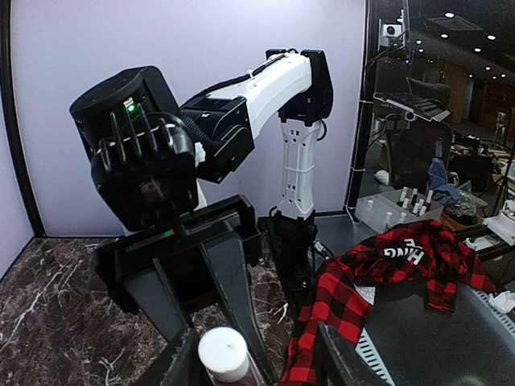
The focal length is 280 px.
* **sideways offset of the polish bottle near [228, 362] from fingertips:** Left: 0.010 m.
